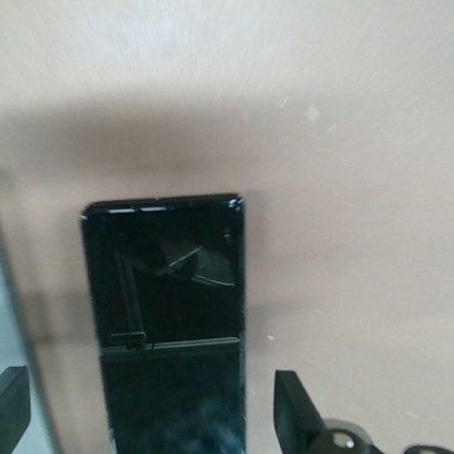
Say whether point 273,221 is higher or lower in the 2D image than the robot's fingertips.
In the 2D image, point 273,221 appears higher than the robot's fingertips.
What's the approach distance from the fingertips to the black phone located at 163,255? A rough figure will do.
That'd be 2 cm.
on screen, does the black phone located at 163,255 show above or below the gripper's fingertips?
In the 2D image, the black phone located at 163,255 is above the gripper's fingertips.
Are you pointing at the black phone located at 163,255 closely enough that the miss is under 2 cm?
no
